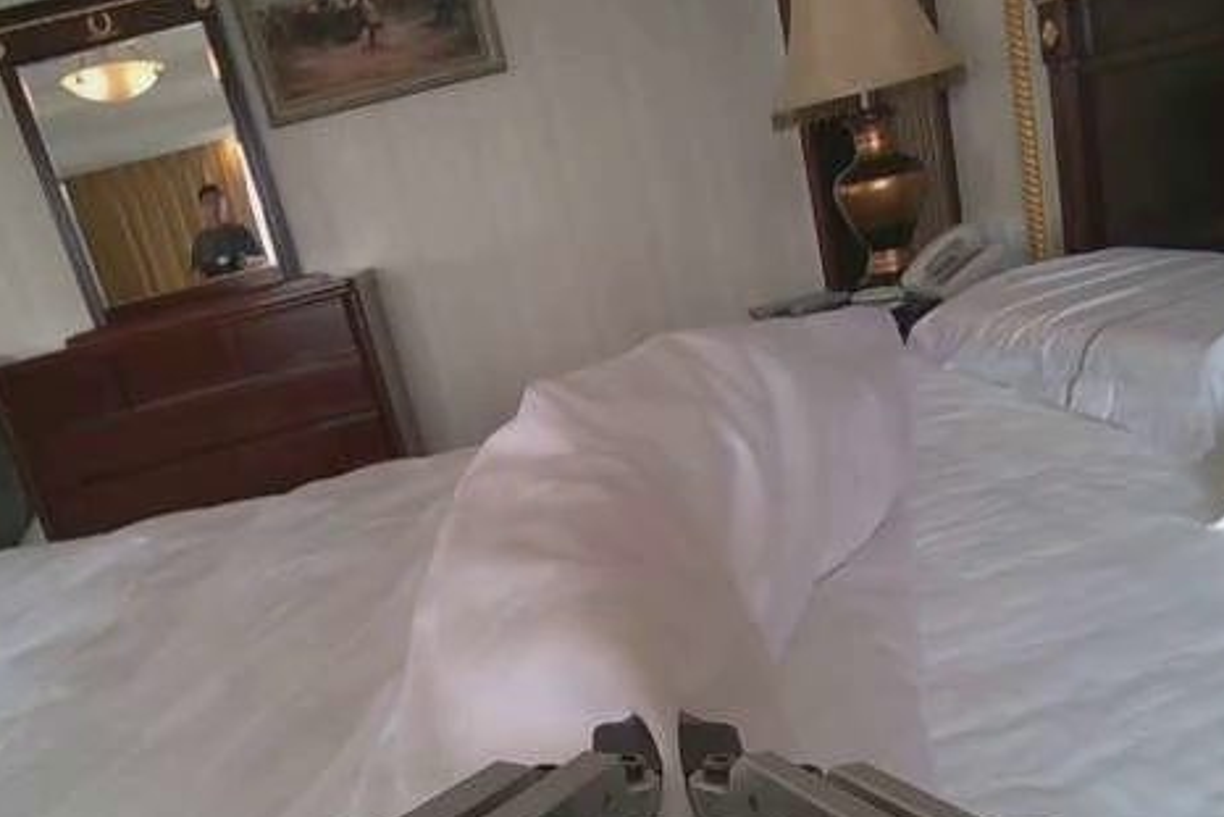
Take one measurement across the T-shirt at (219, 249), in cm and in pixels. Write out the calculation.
Physical span ≈ 20.7 cm
Endpoints: (193, 255), (255, 242)
Span in pixels = √((255 - 193)² + (255 - 242)²) = 63 px
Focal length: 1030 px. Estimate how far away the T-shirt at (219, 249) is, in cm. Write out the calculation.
Distance = focal length · physical span / span in pixels = 1030 · 20.7 / 63 = 338.4 cm
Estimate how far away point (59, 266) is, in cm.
336.4
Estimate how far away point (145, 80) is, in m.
3.212
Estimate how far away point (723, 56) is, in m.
3.416
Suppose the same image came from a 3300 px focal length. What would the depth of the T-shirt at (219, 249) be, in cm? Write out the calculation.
Distance = focal length · physical span / span in pixels = 3300 · 20.7 / 63 = 1084.3 cm
